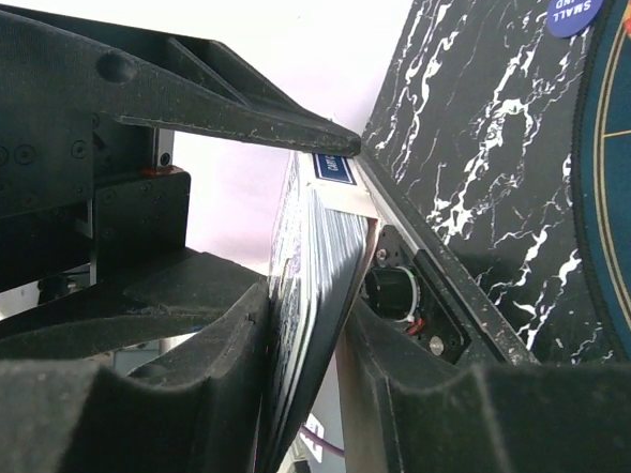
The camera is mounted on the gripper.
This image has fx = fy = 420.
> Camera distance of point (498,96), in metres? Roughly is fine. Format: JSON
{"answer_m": 0.40}
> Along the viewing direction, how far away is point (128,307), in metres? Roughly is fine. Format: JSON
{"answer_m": 0.15}
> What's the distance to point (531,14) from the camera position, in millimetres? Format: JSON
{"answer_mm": 366}
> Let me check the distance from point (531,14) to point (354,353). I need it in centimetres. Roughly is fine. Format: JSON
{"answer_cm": 40}
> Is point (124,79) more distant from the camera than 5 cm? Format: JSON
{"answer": true}
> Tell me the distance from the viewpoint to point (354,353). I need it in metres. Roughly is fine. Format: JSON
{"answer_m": 0.09}
